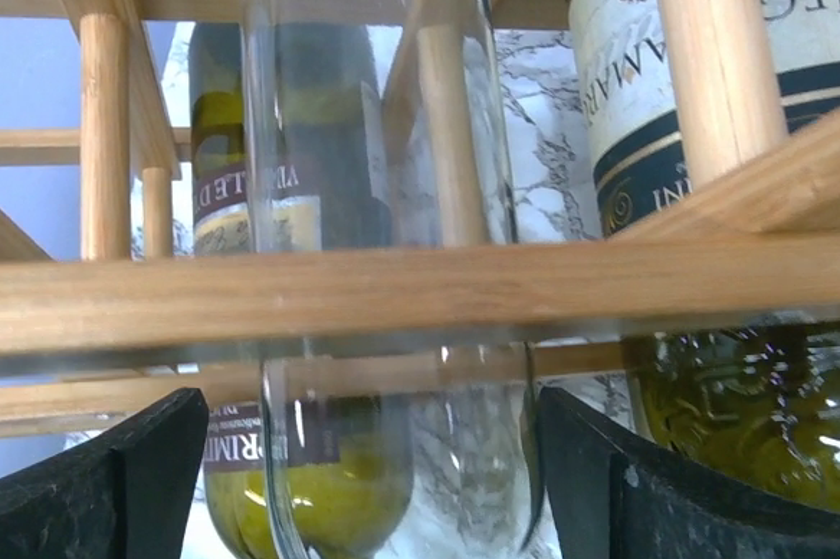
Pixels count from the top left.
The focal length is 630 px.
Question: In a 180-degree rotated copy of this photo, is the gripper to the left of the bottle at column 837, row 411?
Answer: no

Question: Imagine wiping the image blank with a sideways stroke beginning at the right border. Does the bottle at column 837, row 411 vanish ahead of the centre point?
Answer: yes

